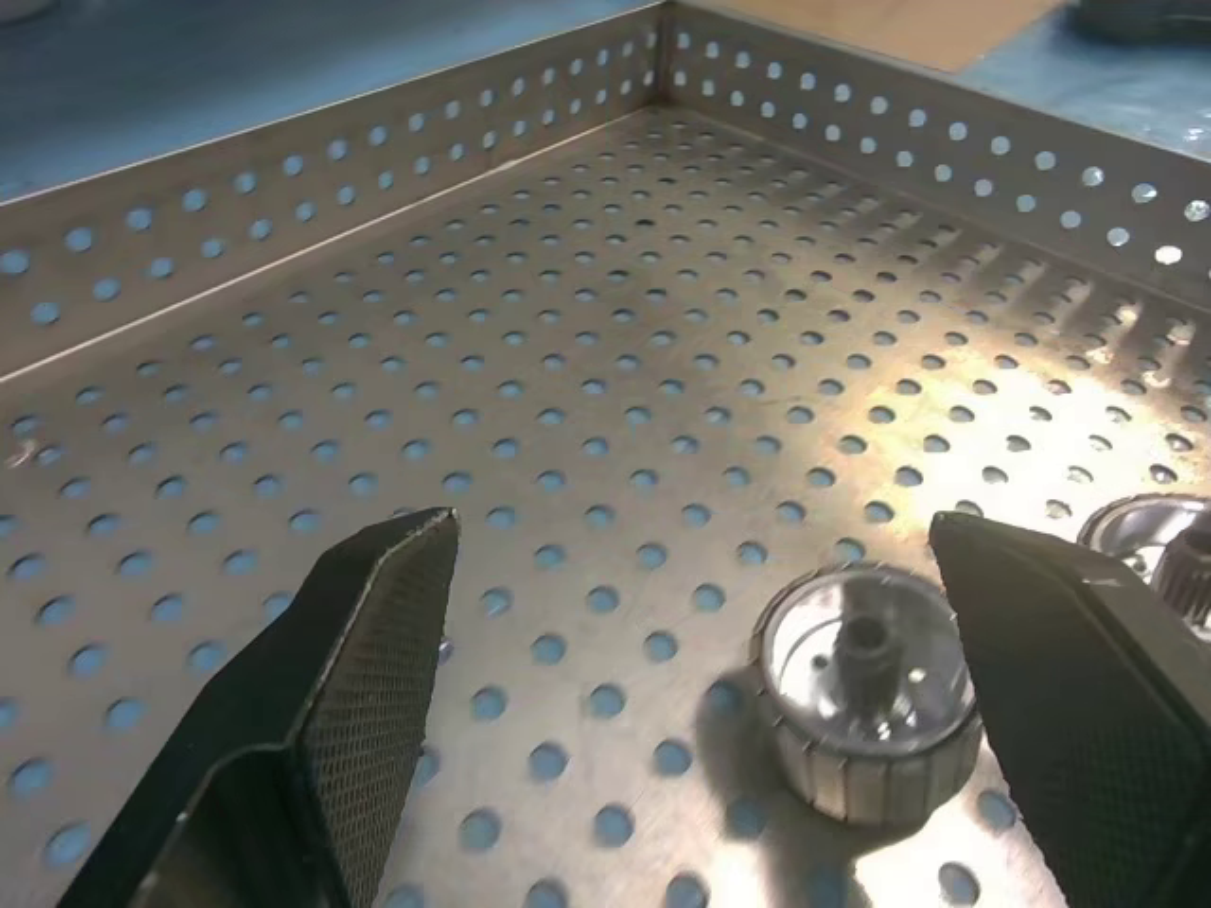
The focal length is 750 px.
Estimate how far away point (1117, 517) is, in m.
0.15
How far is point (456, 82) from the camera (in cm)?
24.5
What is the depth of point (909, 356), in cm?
20.8
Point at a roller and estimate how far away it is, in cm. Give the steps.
Location: (871, 691)
Edge pixels: (831, 567), (905, 823)
Size in pixels = √((905 - 831)² + (823 - 567)²) = 266 px
Physical size ≈ 4.3 cm
Distance from the camera = focal length × physical size / size in pixels = 750 × 4.3 / 266 = 12.1 cm
